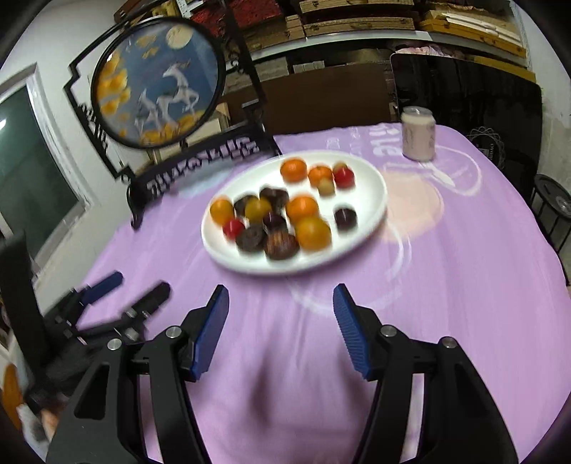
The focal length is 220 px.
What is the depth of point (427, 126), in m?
0.275
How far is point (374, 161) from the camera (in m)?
0.357
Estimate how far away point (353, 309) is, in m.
0.094
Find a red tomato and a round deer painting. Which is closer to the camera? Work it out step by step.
Red tomato: pixel (232, 227), depth ≈ 27.7 cm
Round deer painting: pixel (157, 84), depth ≈ 31.4 cm
Compare the depths: 27.7 < 31.4
Closer to the camera: red tomato
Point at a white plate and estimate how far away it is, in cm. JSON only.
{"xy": [367, 197], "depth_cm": 27.3}
